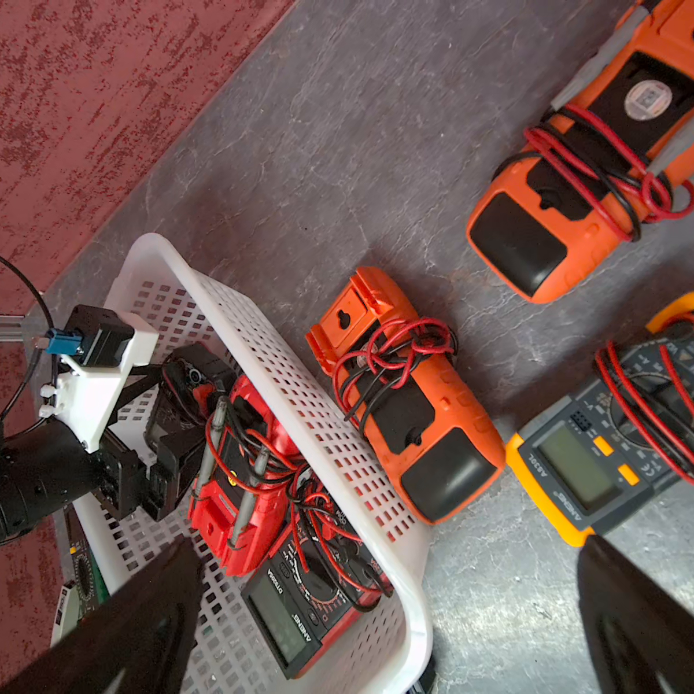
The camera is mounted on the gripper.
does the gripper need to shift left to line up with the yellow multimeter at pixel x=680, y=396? no
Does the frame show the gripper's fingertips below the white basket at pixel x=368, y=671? no
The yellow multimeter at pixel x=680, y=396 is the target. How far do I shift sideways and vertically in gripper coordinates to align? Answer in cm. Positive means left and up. [-14.6, -2.1]
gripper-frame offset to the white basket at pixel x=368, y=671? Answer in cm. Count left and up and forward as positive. [1.0, -17.5, 6.0]
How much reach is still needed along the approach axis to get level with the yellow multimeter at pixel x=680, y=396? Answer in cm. 9.9
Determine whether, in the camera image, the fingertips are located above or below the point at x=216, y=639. above
